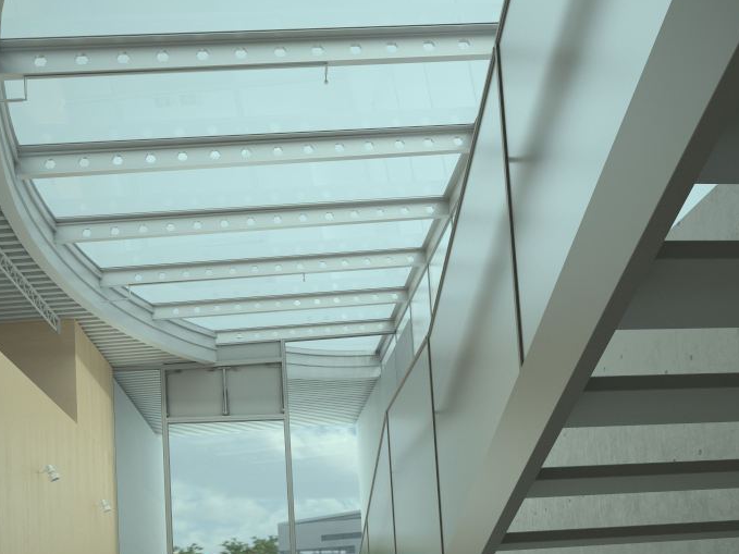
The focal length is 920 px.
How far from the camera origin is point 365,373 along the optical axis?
15994 millimetres

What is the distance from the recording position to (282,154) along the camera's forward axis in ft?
31.6

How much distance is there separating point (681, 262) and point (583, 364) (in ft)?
1.02

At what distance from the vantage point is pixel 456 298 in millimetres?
3494

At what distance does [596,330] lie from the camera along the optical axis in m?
1.98

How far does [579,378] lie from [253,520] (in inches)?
534

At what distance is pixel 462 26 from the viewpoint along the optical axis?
8.19m

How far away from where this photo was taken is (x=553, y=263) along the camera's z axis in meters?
2.34

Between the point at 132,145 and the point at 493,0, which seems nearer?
the point at 493,0

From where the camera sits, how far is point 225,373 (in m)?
15.8

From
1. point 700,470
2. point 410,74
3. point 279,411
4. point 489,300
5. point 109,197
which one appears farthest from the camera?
point 279,411

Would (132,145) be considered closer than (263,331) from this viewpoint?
Yes

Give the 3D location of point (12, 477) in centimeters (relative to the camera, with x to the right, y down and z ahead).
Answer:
(-345, 191, 893)

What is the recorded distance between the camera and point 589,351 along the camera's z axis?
2043 mm

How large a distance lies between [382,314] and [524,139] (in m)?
13.4

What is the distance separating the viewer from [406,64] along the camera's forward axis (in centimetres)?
866

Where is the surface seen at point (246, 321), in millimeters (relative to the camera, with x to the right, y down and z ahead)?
(-2014, 748, 15595)

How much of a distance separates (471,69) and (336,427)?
8.14 m

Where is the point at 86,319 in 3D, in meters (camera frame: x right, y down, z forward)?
(-3.80, 0.60, 12.92)

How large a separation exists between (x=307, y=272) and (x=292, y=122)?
3748 millimetres

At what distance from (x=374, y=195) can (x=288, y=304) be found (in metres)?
3.73

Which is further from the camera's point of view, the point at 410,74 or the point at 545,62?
the point at 410,74

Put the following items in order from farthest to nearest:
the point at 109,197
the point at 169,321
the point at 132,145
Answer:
the point at 169,321 → the point at 109,197 → the point at 132,145
